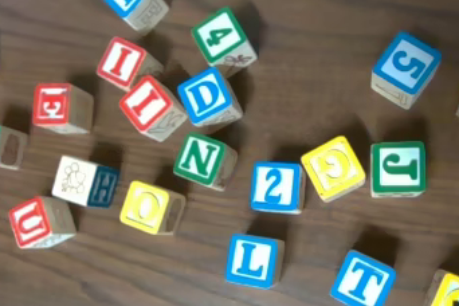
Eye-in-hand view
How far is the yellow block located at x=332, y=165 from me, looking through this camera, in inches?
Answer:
Around 10.4 in.
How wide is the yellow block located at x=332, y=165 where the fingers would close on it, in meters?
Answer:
Somewhere near 0.030 m.
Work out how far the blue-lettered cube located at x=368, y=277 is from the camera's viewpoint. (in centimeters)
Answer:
Looks like 25.6 cm.
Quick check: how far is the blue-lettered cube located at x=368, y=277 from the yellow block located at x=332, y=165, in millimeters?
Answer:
About 70 mm, straight-line.
